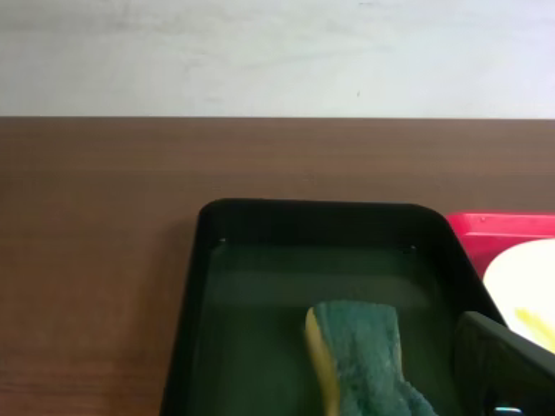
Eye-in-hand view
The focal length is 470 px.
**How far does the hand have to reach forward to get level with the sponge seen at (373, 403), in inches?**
3.4 inches along the approach axis.

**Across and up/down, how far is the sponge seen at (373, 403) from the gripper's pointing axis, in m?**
The gripper should go 0.074 meters right and 0.131 meters down.

